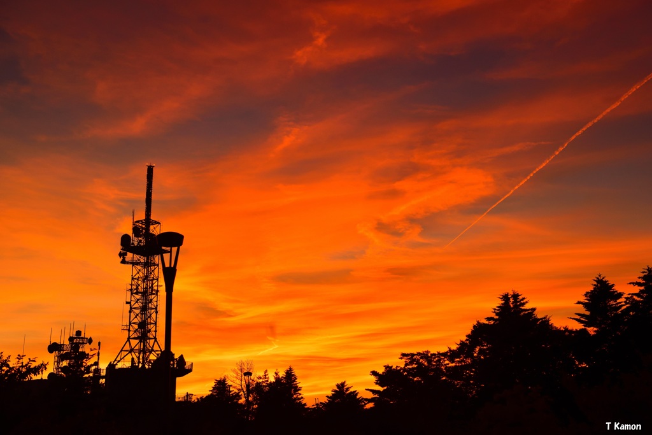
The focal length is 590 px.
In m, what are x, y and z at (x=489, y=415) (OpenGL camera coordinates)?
(8.92, -10.82, -32.47)

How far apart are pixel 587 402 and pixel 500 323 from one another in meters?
38.0

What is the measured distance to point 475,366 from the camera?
68.2 metres

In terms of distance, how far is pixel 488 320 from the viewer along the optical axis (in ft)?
227

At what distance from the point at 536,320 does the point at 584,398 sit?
38.6 m

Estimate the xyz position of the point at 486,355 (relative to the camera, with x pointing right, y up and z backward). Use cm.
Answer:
(1828, -1570, -6781)

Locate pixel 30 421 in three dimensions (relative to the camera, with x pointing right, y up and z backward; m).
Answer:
(-15.05, -10.42, -30.30)

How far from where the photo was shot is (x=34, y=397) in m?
36.6

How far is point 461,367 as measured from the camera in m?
77.0

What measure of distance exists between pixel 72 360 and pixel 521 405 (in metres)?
38.9

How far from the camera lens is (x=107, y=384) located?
7919 cm

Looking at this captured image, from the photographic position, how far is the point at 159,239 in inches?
1996

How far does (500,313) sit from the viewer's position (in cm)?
6806

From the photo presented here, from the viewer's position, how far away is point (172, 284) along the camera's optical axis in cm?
4753

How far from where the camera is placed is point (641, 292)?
59.7 metres

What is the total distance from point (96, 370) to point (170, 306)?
35019 millimetres

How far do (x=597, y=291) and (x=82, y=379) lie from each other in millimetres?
50870
